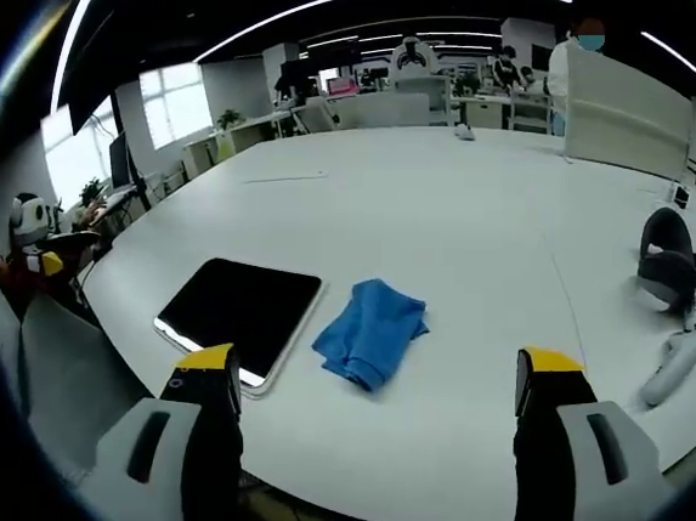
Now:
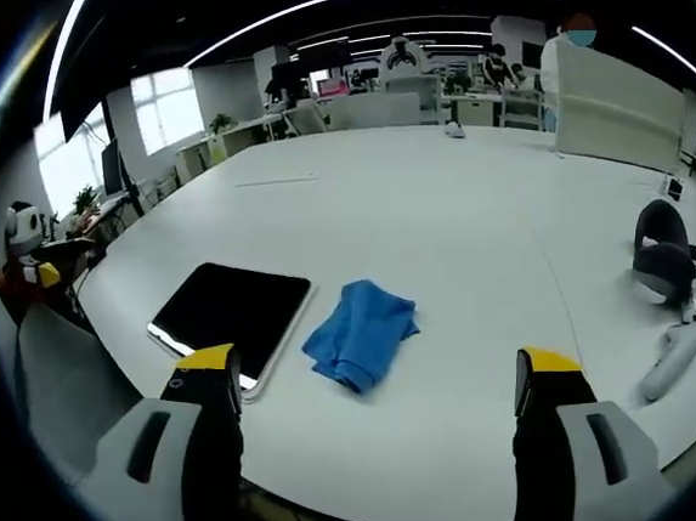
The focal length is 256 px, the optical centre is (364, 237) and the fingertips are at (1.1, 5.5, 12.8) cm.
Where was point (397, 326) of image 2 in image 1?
[408, 325]
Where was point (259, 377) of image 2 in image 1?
[268, 373]
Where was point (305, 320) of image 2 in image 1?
[315, 317]
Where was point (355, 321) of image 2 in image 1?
[365, 320]
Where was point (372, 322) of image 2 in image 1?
[383, 321]
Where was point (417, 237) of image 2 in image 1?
[427, 238]
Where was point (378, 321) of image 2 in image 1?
[389, 320]
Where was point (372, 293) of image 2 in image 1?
[382, 292]
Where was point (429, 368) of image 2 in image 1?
[437, 367]
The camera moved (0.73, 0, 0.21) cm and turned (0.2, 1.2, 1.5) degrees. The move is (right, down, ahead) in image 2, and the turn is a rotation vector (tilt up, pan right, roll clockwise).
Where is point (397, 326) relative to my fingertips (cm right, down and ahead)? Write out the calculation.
In image 1: (408, 325)
Lens distortion: small
Without the rotation = (408, 325) rotated by (-0.2, -1.2, -1.5) degrees = (405, 325)
Shift in x = 405 − 397 = 8 px, too small to triangulate
Depth ≈ 22.6 cm
Right of the camera ≈ 3.1 cm
Down from the camera ≈ 8.2 cm
Offset = (right, down, depth) − fingertips = (3.1, 8.2, 22.6) − (1.1, 5.5, 12.8) = (2.0, 2.7, 9.8) cm
Between the fingers? no
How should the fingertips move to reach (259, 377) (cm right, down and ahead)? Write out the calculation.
In image 1: (268, 373)
Lens distortion: too large to triangulate
Depth ≈ 19.9 cm
Right of the camera ≈ -9.8 cm
Down from the camera ≈ 13.1 cm
Offset = (right, down, depth) − fingertips = (-9.8, 13.1, 19.9) − (1.1, 5.5, 12.8) = (-10.9, 7.6, 7.1) cm
Between the fingers? no
